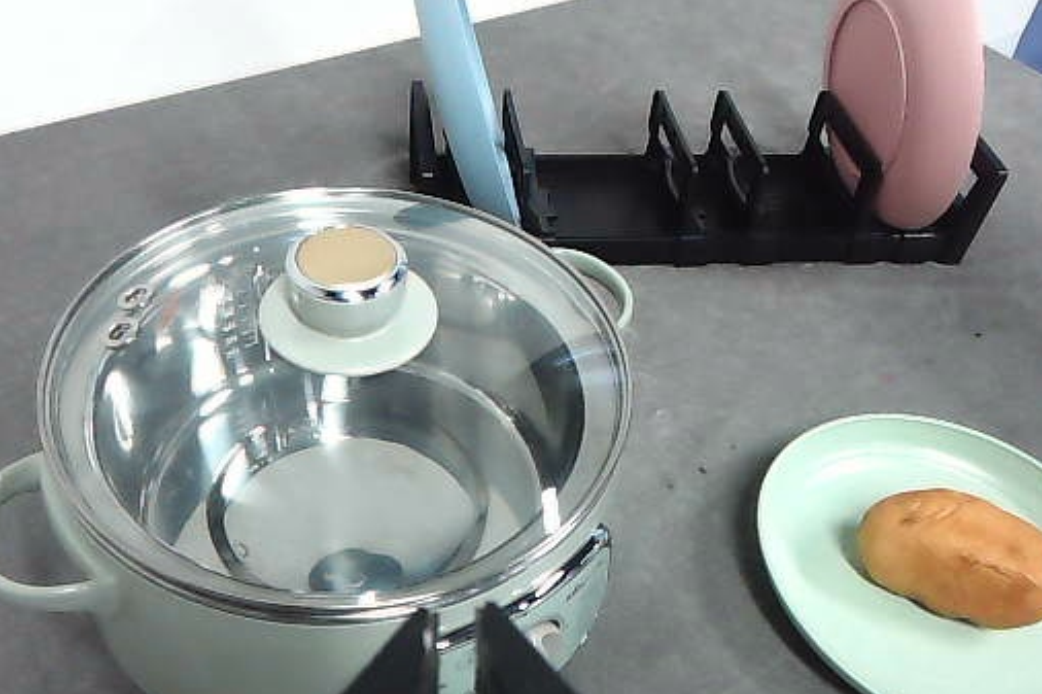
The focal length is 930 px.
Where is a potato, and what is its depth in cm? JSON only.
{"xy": [960, 554], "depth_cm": 46.1}
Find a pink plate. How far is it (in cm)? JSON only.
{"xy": [905, 79], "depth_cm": 60.0}
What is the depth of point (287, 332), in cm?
36.1
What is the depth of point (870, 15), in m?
0.64
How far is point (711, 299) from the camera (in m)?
0.66
